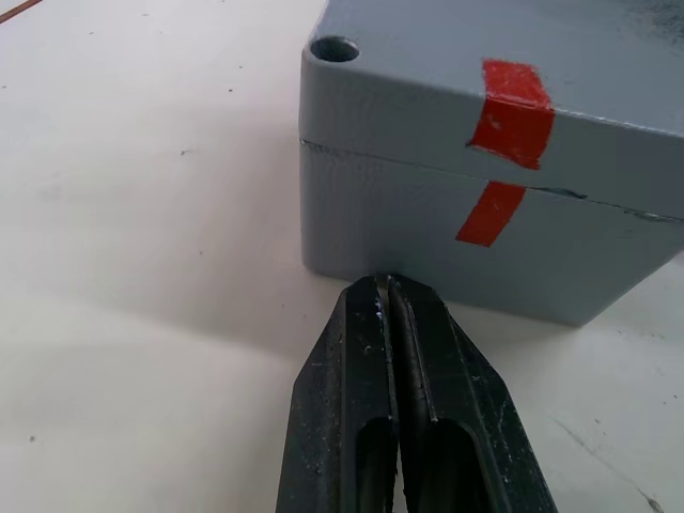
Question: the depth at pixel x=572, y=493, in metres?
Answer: Estimated at 0.080 metres.

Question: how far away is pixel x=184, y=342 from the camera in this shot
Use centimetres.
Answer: Pixel x=184, y=342 sits about 9.0 centimetres away.

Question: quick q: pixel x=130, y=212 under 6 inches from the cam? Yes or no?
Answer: yes

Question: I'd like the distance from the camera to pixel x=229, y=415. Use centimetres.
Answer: It's 8.2 centimetres away.

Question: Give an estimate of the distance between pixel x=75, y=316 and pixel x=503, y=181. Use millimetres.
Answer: Close to 92 millimetres.

